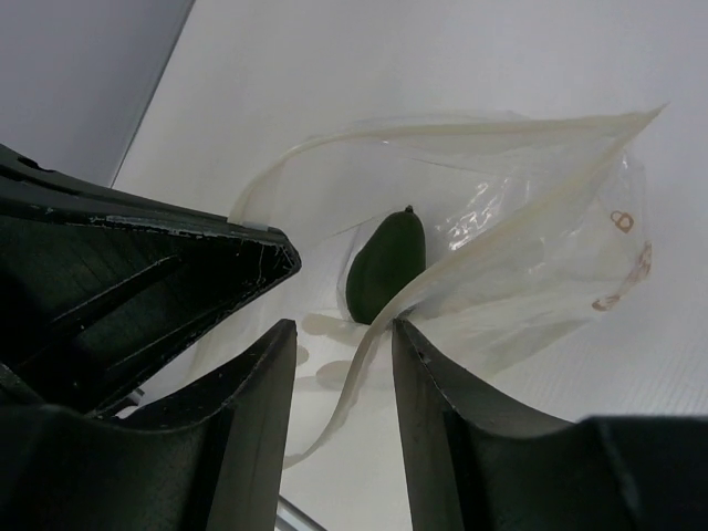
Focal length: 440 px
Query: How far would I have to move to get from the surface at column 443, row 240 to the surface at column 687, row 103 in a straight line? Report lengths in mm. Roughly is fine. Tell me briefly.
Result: 206 mm or so.
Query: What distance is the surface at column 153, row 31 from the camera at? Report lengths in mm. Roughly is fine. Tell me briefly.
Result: The depth is 570 mm.
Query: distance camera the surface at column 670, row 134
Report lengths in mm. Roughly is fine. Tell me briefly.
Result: Close to 321 mm.
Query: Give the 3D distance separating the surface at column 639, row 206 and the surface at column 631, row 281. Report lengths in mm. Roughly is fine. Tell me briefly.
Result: Just about 58 mm.
